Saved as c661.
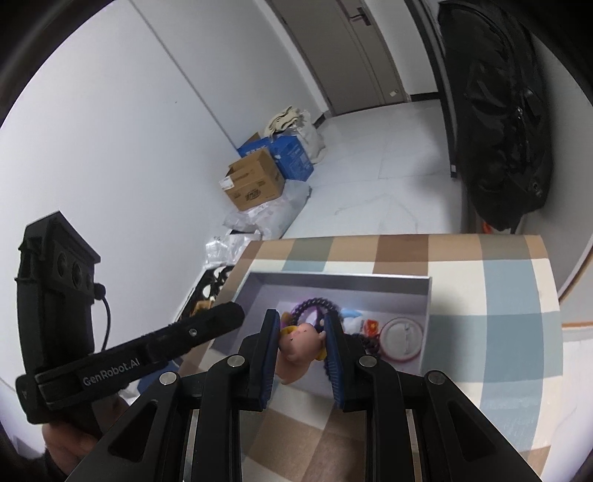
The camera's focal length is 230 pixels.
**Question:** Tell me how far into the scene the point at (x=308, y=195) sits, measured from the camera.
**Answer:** 1244 millimeters.

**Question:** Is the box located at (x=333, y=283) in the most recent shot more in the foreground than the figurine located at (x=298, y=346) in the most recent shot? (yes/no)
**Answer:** No.

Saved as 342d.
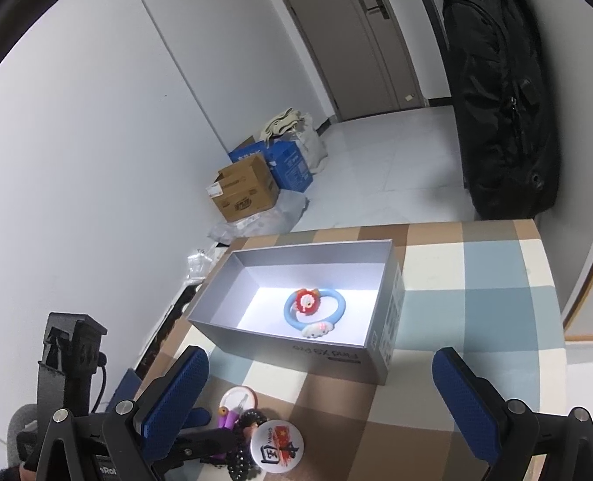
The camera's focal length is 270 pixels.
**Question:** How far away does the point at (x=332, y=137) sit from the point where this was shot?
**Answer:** 2137 millimeters.

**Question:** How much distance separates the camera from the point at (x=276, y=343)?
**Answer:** 186 millimeters.

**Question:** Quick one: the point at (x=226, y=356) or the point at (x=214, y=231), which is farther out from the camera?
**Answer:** The point at (x=214, y=231).

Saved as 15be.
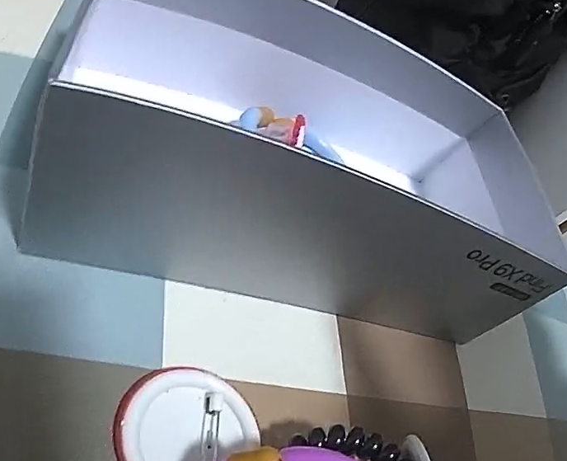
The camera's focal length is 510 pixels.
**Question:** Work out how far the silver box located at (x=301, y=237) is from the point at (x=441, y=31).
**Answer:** 424 millimeters.

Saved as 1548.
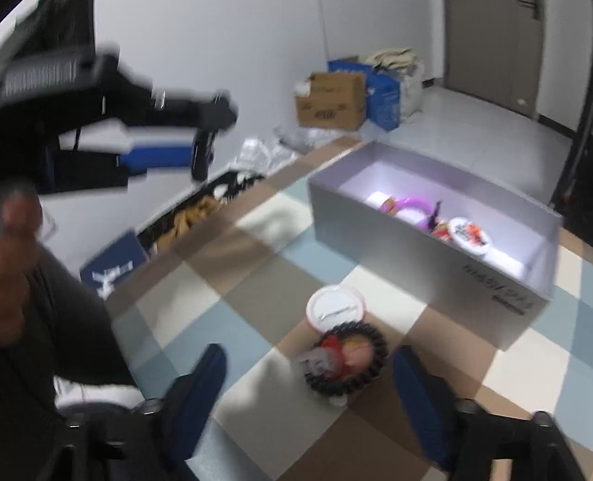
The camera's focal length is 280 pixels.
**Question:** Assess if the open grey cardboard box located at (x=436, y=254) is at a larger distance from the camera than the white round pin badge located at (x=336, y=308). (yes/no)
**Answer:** No.

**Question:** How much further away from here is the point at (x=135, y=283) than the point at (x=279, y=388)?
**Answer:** 88 millimeters.

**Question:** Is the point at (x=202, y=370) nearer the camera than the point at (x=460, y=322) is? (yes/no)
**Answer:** Yes.

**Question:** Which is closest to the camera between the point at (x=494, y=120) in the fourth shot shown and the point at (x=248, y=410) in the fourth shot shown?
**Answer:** The point at (x=248, y=410) in the fourth shot shown.

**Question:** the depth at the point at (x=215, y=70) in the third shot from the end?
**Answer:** 1296 millimeters.

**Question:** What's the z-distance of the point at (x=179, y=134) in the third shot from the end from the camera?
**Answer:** 1141 millimeters.

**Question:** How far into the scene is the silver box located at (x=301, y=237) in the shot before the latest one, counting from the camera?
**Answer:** 144 millimeters.

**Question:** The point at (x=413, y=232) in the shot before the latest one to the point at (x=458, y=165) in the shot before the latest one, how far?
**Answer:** 117 millimeters.

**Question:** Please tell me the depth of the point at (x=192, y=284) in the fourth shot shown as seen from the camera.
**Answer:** 234 millimeters.

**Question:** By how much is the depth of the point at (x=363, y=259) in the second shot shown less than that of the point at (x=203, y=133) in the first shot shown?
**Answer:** 802 millimeters.

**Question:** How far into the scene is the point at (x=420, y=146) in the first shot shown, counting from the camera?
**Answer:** 1120 millimeters.

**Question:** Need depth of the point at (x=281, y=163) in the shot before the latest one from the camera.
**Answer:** 119 millimeters.

